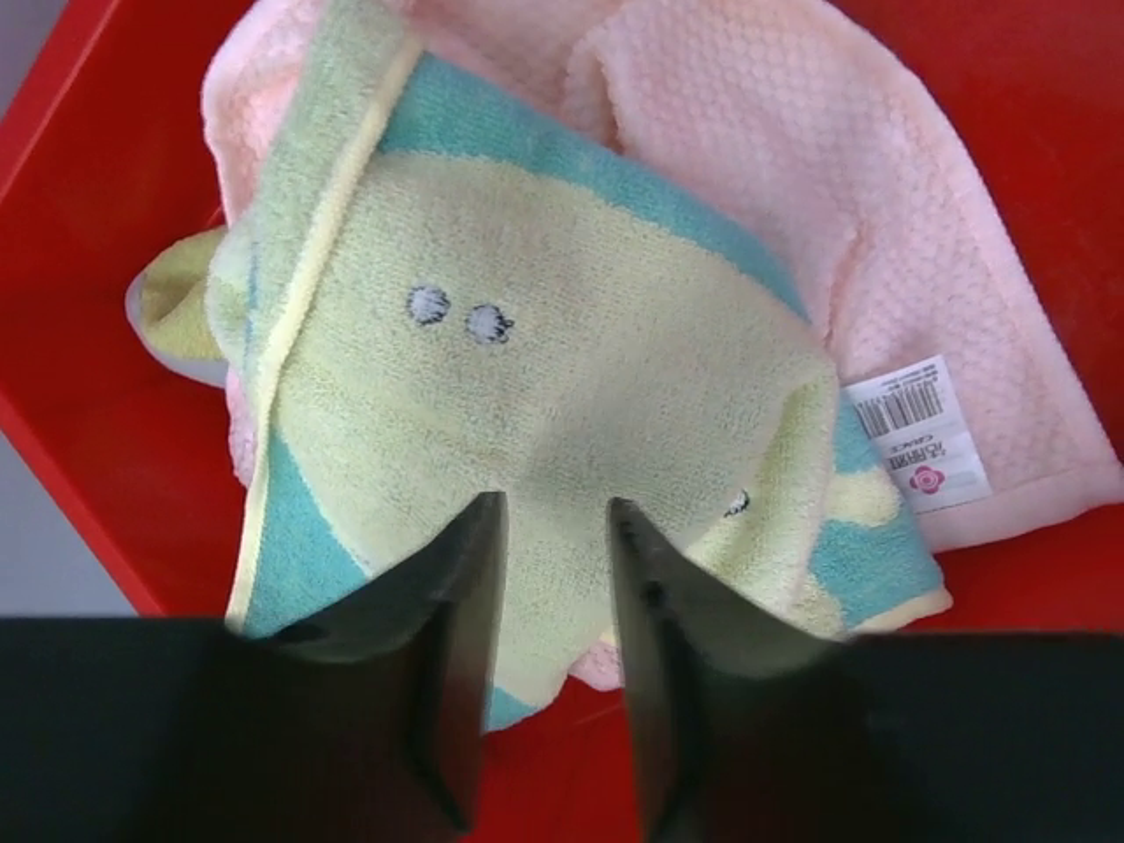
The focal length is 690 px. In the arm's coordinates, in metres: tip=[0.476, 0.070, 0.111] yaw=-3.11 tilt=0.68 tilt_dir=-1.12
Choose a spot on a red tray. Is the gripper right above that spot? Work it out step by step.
Red tray: pixel (108, 174)
Where the gripper would land: (580, 490)
Error right in the image ≈ -0.163 m
Error up in the image ≈ 0.078 m
Image right, in the arm's axes = (cos(yaw), sin(yaw)) = (cos(-3.11), sin(-3.11)) = (-1.000, -0.032)
Image up, in the arm's axes = (-sin(yaw), cos(yaw)) = (0.032, -1.000)
Move = error right × image right + error up × image up = -0.163 × (-1.000, -0.032) + 0.078 × (0.032, -1.000) = (0.165, -0.073) m
New position = tip + move = (0.476, 0.070) + (0.165, -0.073) = (0.641, -0.003) m
Length of the move = √(0.165² + (-0.073)²) = 0.180 m
Lined up (within 0.02 m)? 0.180 ≥ 0.02, so no
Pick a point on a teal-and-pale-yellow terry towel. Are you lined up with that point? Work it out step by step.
Teal-and-pale-yellow terry towel: pixel (462, 302)
Where the gripper would land: (580, 490)
Error right in the image ≈ -0.029 m
Error up in the image ≈ 0.044 m
Image right, in the arm's axes = (cos(yaw), sin(yaw)) = (cos(-3.11), sin(-3.11)) = (-1.000, -0.032)
Image up, in the arm's axes = (-sin(yaw), cos(yaw)) = (0.032, -1.000)
Move = error right × image right + error up × image up = -0.029 × (-1.000, -0.032) + 0.044 × (0.032, -1.000) = (0.030, -0.043) m
New position = tip + move = (0.476, 0.070) + (0.030, -0.043) = (0.506, 0.027) m
Length of the move = √(0.030² + (-0.043)²) = 0.052 m
Lined up (within 0.02 m)? 0.052 ≥ 0.02, so no
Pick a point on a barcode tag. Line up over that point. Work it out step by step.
Barcode tag: pixel (907, 408)
Where the gripper would land: (580, 490)
Error right in the image ≈ 0.077 m
Error up in the image ≈ 0.015 m
Image right, in the arm's axes = (cos(yaw), sin(yaw)) = (cos(-3.11), sin(-3.11)) = (-1.000, -0.032)
Image up, in the arm's axes = (-sin(yaw), cos(yaw)) = (0.032, -1.000)
Move = error right × image right + error up × image up = 0.077 × (-1.000, -0.032) + 0.015 × (0.032, -1.000) = (-0.077, -0.017) m
New position = tip + move = (0.476, 0.070) + (-0.077, -0.017) = (0.399, 0.053) m
Length of the move = √((-0.077)² + (-0.017)²) = 0.079 m
Already lined up (within 0.02 m)? 0.079 ≥ 0.02, so no
